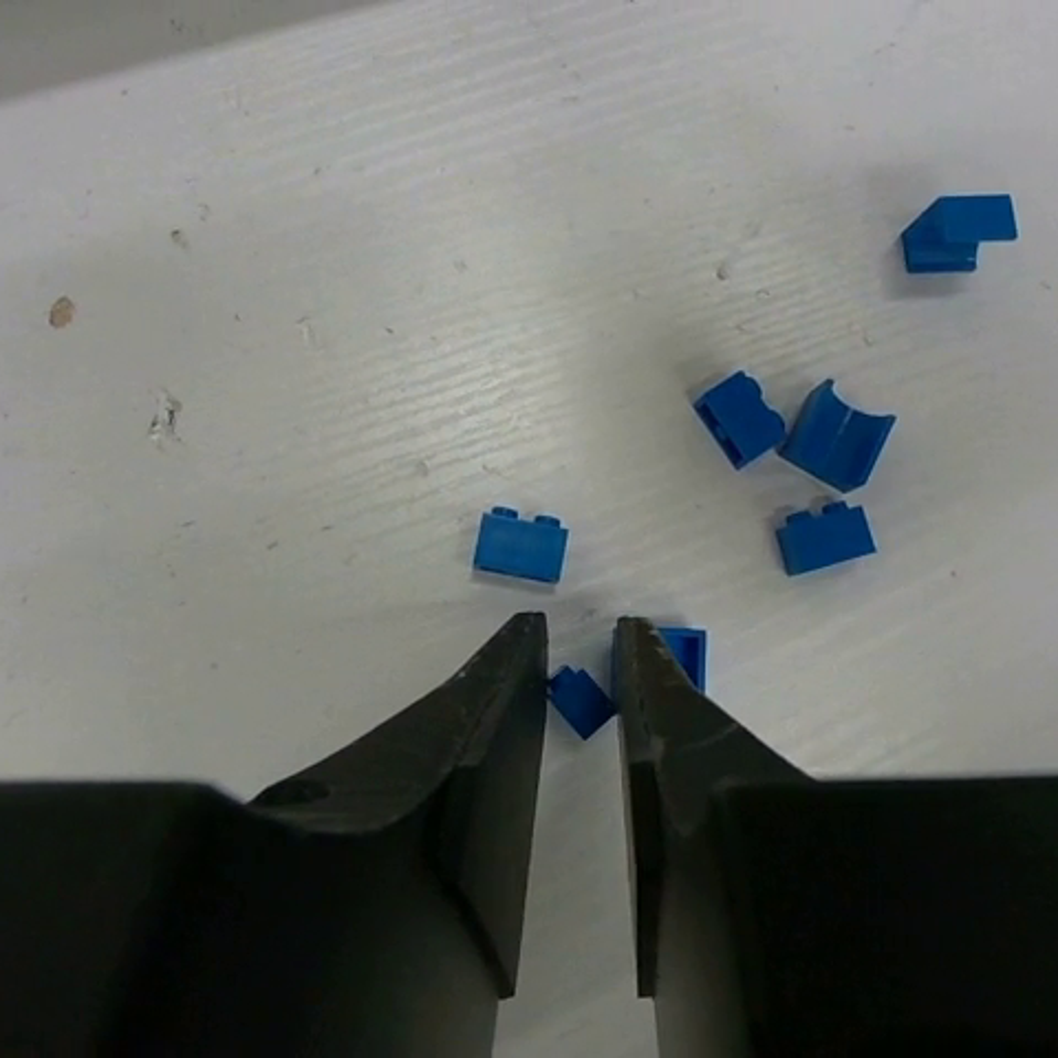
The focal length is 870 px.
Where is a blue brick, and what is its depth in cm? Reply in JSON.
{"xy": [516, 549], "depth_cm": 15.6}
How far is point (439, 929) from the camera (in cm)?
6.4
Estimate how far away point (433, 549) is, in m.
0.159
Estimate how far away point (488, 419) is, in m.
0.164
